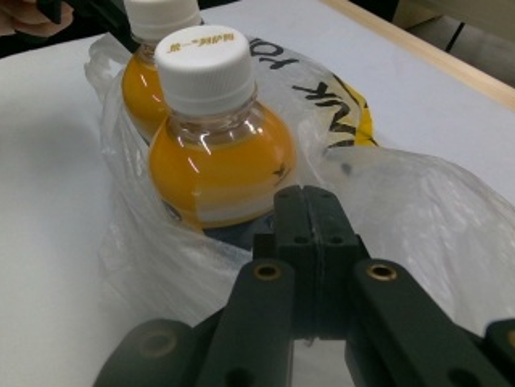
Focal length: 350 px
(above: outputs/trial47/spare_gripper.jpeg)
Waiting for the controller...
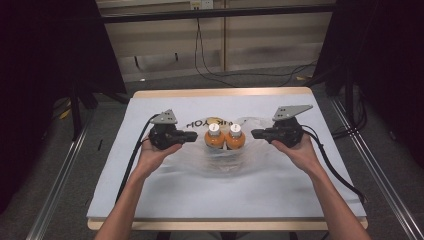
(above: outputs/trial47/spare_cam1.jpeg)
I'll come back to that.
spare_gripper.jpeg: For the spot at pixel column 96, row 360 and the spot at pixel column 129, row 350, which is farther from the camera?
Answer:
the spot at pixel column 96, row 360
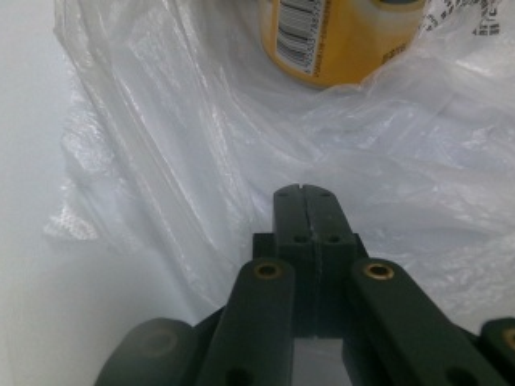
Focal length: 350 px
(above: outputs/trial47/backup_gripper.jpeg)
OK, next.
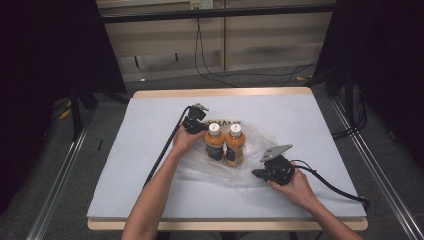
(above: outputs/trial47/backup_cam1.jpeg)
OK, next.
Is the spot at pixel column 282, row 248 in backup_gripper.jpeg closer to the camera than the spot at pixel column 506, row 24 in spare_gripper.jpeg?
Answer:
yes
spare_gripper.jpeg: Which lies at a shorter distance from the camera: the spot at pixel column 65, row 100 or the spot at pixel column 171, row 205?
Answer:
the spot at pixel column 171, row 205
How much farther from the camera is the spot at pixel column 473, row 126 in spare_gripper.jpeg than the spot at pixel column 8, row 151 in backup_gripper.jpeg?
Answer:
18.8 cm
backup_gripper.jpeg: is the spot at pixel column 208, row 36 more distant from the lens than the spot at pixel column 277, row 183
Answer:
yes
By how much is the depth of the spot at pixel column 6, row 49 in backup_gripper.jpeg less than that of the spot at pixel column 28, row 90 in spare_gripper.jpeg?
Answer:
25.0 cm
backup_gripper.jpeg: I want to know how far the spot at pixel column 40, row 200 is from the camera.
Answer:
12.6 cm
